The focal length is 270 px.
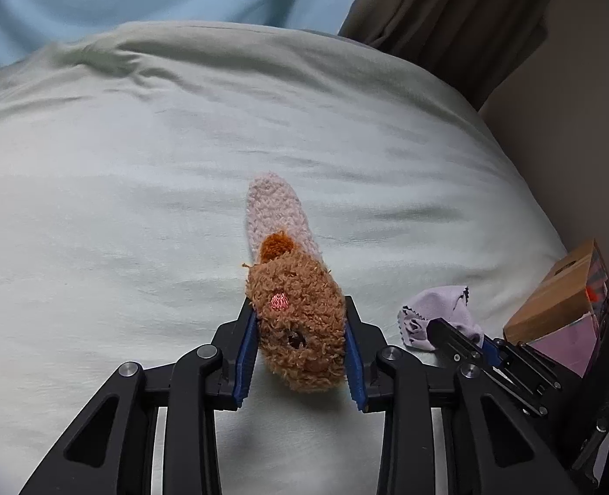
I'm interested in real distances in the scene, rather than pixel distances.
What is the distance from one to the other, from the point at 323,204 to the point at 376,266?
0.199 ft

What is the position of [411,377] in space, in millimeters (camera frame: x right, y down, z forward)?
(31, 38, 66)

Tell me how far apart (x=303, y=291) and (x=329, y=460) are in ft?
0.327

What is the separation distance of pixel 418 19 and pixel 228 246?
62.2cm

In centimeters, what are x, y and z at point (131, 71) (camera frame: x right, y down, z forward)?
(-19.2, -19.2, 20.1)

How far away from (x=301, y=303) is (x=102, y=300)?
10.6 cm

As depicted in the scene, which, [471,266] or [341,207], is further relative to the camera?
[471,266]

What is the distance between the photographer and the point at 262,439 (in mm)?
108

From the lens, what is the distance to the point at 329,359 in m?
0.099

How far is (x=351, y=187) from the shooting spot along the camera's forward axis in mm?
222

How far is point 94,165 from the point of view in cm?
14.4

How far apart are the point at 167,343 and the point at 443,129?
48.0 cm

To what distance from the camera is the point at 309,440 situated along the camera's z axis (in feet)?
0.375

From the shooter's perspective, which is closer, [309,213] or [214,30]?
[309,213]

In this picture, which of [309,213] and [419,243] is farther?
[419,243]

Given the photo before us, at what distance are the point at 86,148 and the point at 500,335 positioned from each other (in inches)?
15.77

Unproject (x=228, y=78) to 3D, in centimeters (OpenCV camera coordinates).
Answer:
(-8.5, -18.9, 24.8)

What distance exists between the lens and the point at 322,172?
219 mm

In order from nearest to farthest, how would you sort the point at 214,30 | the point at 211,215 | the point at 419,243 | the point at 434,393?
the point at 434,393, the point at 211,215, the point at 419,243, the point at 214,30

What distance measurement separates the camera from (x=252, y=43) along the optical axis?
25.7 cm

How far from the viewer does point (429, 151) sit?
31.4 cm

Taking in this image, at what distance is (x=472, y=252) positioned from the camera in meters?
0.238

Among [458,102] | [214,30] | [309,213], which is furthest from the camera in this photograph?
[458,102]
